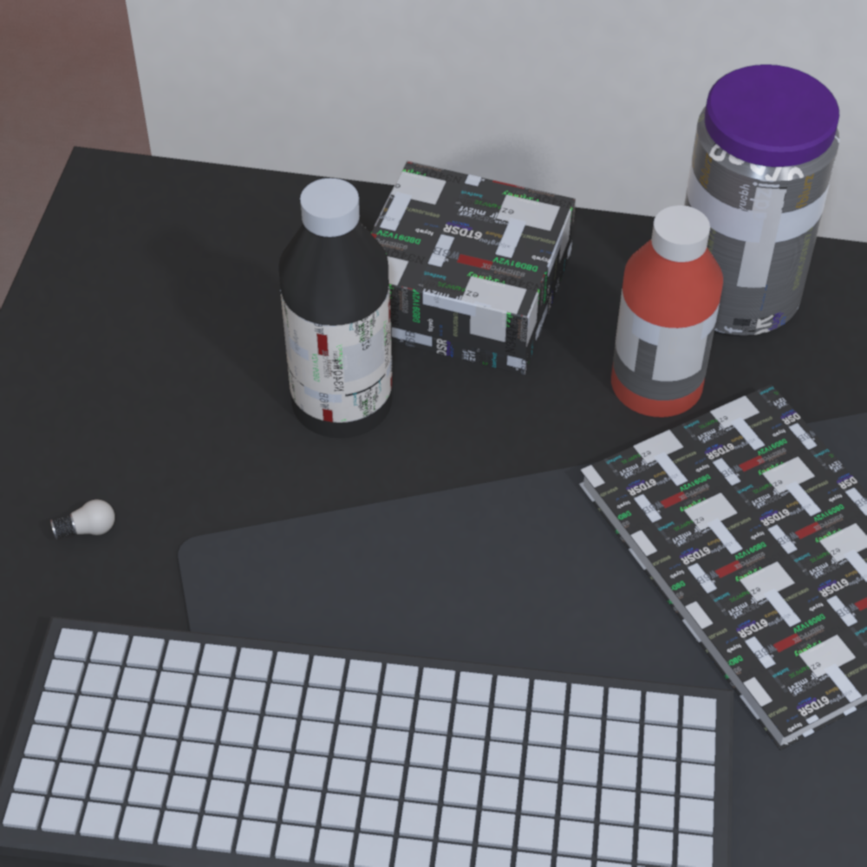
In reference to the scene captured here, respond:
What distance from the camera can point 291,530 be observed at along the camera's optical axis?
955 mm

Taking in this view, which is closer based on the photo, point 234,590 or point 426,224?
point 234,590

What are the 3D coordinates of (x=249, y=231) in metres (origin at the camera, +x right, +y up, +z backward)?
(-0.119, 0.130, -1.105)

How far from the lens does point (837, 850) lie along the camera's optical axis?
2.742 feet

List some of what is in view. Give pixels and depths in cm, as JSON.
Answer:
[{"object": "bulb", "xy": [86, 520], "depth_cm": 94.2}, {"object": "jar", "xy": [763, 187], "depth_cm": 94.8}]

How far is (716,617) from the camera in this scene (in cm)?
90.2

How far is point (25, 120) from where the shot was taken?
226.0 cm

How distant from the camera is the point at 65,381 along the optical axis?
40.37 inches

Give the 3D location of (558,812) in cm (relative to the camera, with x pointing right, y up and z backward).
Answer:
(6.1, -18.4, -83.3)

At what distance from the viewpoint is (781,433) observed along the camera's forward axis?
0.980m

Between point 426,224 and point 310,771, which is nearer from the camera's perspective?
point 310,771

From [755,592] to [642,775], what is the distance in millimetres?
128

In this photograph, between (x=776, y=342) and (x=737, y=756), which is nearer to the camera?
(x=737, y=756)

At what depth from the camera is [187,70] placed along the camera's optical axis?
1300 millimetres

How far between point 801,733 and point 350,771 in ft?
0.756

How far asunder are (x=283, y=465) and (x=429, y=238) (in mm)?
165

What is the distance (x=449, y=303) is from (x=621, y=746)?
288 mm

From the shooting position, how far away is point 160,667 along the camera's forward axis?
88.3 cm
